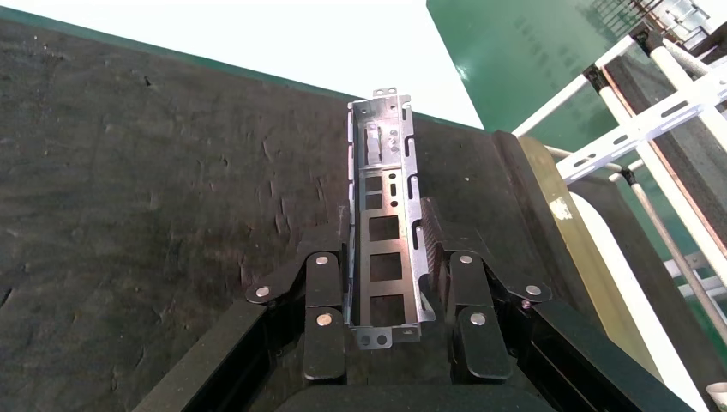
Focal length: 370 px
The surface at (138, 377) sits 0.125 m from the camera.
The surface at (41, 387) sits 0.113 m from the camera.
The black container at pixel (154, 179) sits 0.162 m from the camera.
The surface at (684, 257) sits 1.327 m from the camera.
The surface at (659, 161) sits 0.752 m from the camera.
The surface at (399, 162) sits 0.186 m from the camera.
